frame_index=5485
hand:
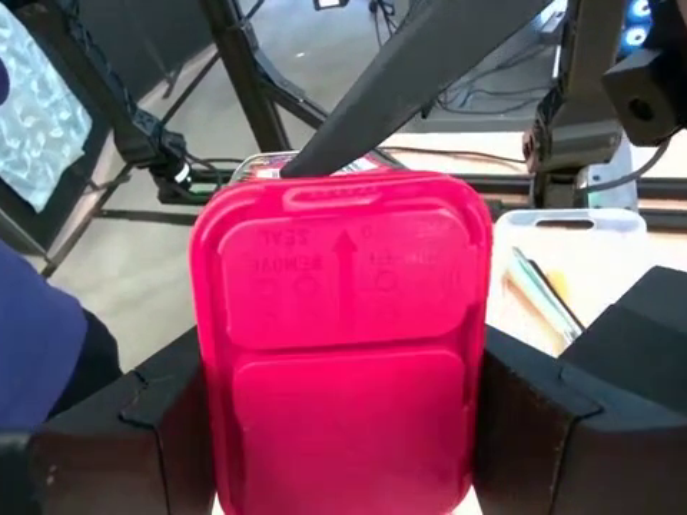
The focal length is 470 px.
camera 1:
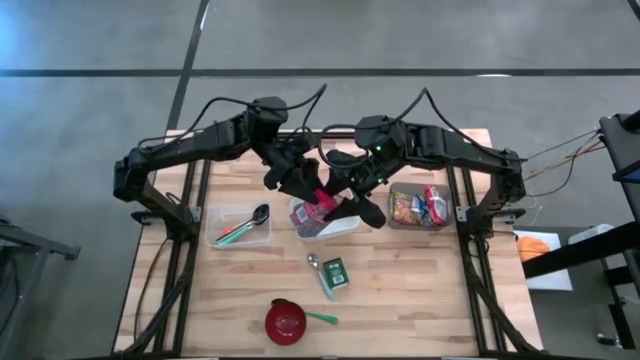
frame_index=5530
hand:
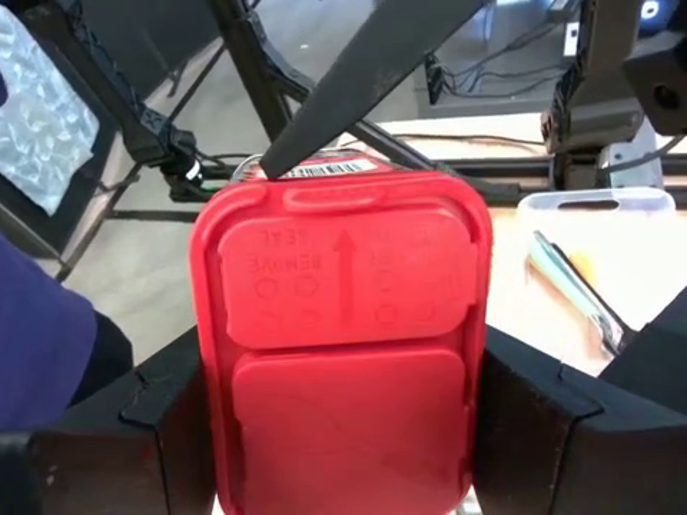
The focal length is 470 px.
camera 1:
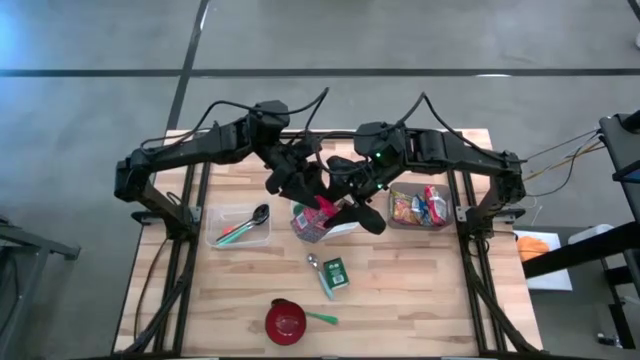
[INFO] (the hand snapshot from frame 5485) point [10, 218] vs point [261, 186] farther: point [10, 218]
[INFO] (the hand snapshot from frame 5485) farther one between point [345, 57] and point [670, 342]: point [345, 57]
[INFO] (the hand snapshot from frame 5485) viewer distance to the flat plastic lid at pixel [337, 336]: 6.8 cm
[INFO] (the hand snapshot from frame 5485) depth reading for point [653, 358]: 11.3 cm
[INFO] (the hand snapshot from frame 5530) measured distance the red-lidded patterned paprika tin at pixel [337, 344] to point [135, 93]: 65.5 cm
